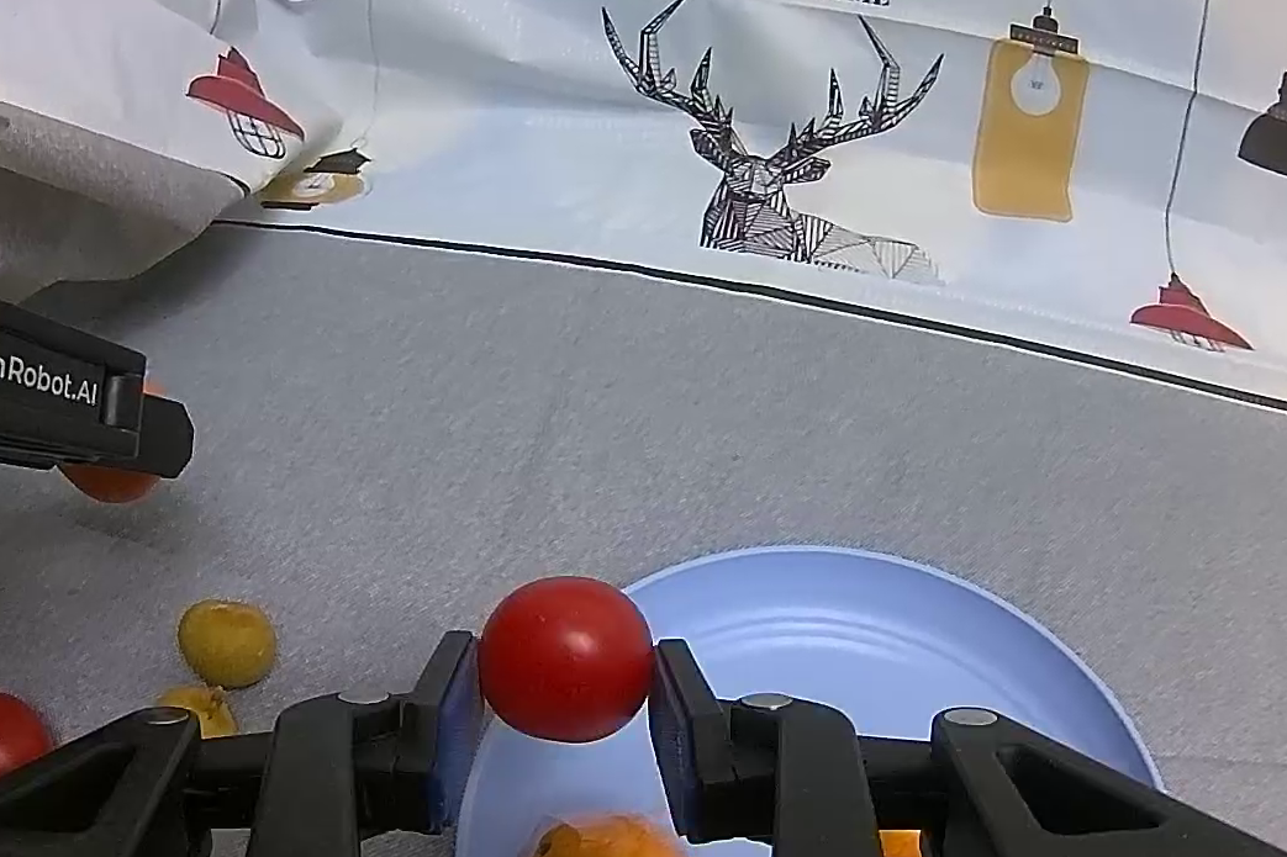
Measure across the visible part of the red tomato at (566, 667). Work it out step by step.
True span ≈ 2.5 cm
Edge pixels: (566, 576), (566, 742)
Span in pixels = 742 - 576 = 166 px
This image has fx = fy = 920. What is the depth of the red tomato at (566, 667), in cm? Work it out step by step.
Depth = focal length · true span / span in pixels = 920 · 2.5 / 166 = 13.9 cm
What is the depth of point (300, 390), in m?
0.353
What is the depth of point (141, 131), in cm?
31.6
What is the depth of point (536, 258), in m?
0.429
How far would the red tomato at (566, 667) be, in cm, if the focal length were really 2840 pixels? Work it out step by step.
Depth = focal length · true span / span in pixels = 2840 · 2.5 / 166 = 42.8 cm
